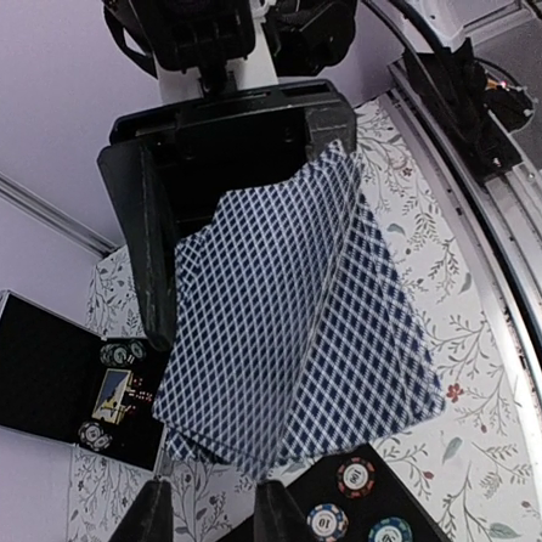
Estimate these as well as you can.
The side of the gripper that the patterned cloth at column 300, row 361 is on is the right.
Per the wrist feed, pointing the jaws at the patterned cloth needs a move up.
